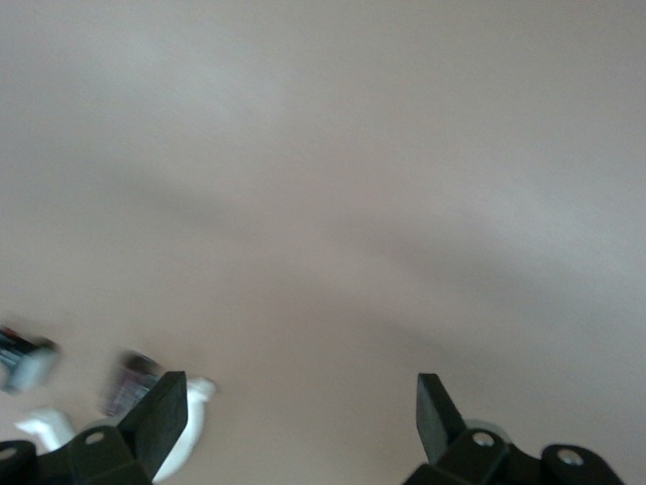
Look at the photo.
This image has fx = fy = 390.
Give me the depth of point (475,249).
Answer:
14.6 inches.
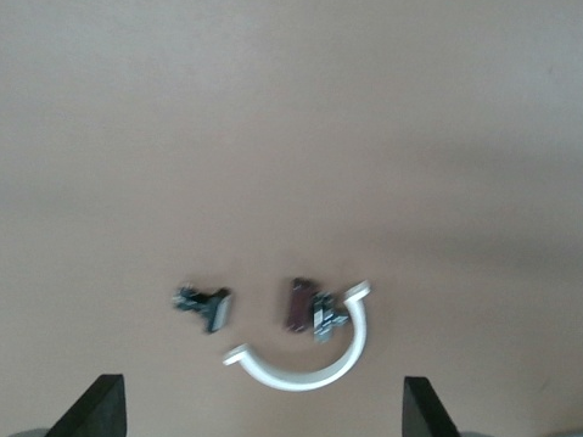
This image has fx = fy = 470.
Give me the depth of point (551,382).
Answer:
23.2 inches.
